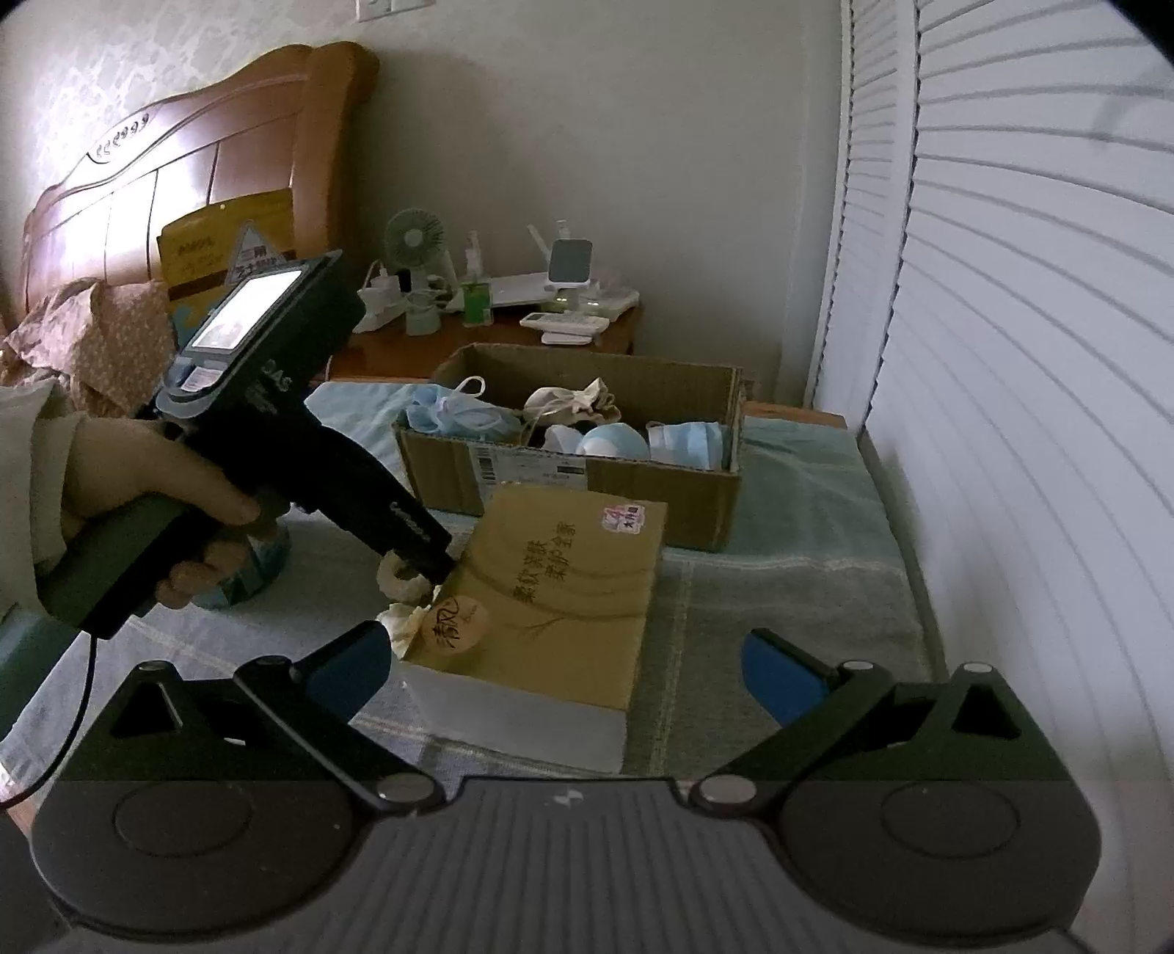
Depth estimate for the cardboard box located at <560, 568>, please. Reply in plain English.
From where the picture was taken, the cardboard box located at <560, 568> is about 9.9 in away.
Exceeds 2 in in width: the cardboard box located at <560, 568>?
yes
